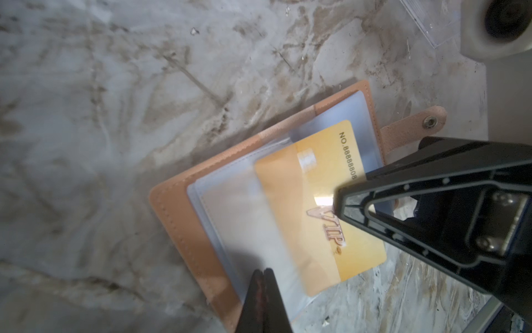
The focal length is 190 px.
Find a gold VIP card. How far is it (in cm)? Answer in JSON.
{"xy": [302, 174], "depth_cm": 9.8}
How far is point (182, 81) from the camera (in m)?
0.089
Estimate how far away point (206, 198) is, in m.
0.087
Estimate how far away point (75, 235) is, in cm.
7.1
